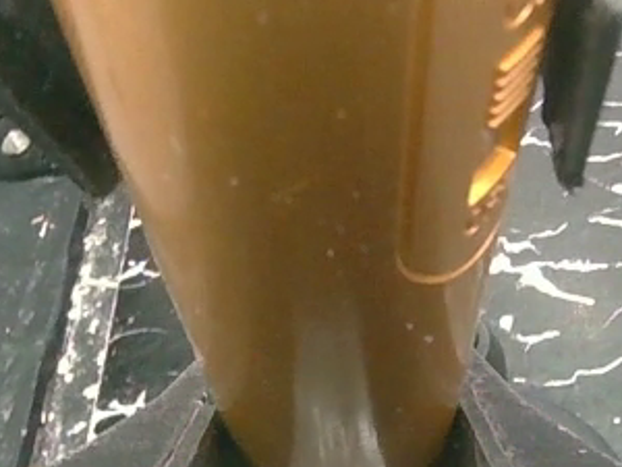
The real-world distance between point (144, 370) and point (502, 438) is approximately 12.6 in.
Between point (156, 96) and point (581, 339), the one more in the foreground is point (156, 96).
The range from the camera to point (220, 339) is 3.5 in.
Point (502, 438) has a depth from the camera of 3.7 in.
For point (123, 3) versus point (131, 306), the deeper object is point (131, 306).
